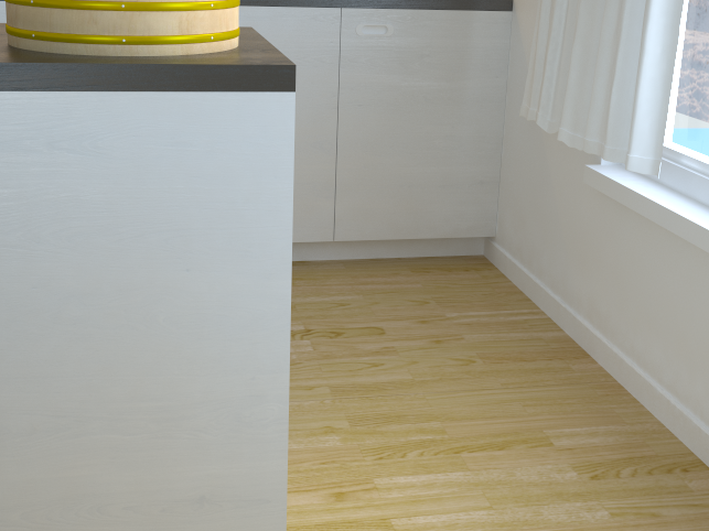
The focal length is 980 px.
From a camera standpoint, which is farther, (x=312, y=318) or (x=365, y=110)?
(x=365, y=110)

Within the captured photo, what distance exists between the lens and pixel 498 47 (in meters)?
3.33

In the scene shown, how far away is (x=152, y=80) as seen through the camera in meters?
1.37

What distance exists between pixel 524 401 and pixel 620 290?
41 cm

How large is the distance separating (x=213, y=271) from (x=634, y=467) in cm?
122

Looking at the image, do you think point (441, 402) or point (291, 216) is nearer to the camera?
point (291, 216)

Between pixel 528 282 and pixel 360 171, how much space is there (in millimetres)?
686

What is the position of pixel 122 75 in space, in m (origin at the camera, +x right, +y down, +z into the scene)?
(-0.33, -0.27, 1.36)

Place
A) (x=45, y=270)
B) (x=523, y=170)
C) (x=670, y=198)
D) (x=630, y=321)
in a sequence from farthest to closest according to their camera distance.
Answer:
(x=523, y=170) → (x=630, y=321) → (x=670, y=198) → (x=45, y=270)

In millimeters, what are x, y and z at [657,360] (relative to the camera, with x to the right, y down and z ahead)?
(757, 236, 2470)

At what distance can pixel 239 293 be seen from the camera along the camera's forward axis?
1.50m

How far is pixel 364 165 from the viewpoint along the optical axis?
3365mm

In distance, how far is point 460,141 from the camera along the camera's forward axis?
134 inches

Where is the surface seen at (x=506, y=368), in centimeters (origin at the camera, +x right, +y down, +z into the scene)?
(42, 28, 272)

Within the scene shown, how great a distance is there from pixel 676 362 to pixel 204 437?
1299 mm

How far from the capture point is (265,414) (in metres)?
1.58

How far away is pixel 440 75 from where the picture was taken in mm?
3316

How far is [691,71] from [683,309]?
593 millimetres

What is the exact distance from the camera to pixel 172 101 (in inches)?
54.6

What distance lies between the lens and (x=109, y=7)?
141 centimetres

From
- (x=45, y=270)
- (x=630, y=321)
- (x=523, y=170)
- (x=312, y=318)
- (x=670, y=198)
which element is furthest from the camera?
(x=523, y=170)

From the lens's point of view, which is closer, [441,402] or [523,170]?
[441,402]

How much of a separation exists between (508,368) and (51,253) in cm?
159
